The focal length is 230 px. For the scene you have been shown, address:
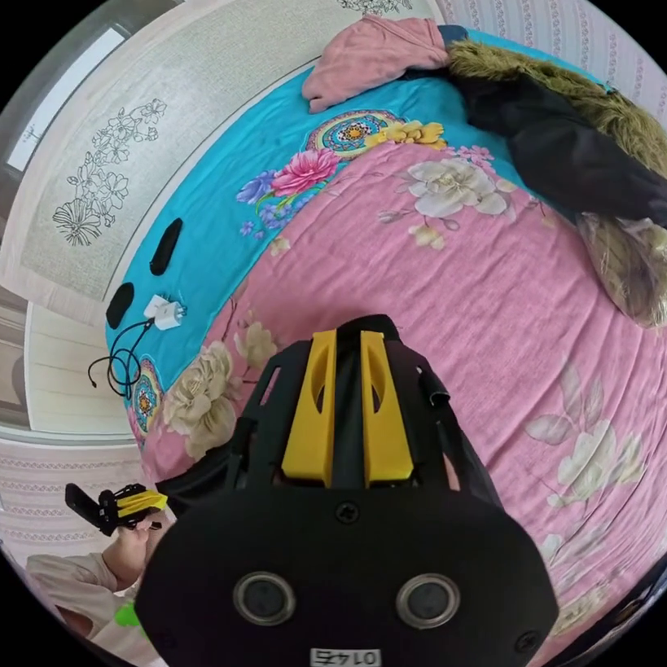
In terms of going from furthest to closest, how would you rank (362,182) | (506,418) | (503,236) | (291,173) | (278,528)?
1. (291,173)
2. (362,182)
3. (503,236)
4. (506,418)
5. (278,528)

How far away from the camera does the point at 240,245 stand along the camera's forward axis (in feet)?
1.300

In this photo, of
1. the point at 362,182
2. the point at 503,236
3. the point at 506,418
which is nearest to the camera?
the point at 506,418

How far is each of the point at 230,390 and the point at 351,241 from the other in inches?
11.34

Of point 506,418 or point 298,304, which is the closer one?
point 506,418

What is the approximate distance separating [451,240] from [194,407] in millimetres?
476

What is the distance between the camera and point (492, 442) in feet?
0.615

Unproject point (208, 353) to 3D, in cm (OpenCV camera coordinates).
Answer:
(-22.2, 3.6, 37.3)

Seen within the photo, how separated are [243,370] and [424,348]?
0.846ft

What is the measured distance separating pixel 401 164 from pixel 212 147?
63.5cm

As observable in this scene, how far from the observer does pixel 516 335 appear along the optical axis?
199mm

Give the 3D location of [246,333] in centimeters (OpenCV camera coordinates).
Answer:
(-13.5, 0.0, 34.0)

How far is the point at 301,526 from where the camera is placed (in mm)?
42

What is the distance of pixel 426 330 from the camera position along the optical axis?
0.238 metres

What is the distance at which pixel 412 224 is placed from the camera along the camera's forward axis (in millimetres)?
269

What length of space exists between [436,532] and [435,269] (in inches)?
10.23

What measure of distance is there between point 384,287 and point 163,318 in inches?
18.43

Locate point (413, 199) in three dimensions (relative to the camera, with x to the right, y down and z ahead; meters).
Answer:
(0.110, -0.187, 0.277)

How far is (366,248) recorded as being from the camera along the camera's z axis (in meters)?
0.287

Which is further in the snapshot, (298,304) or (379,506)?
(298,304)

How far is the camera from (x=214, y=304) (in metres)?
0.392

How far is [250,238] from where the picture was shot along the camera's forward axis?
0.390m

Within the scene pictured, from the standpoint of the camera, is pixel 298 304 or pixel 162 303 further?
pixel 162 303
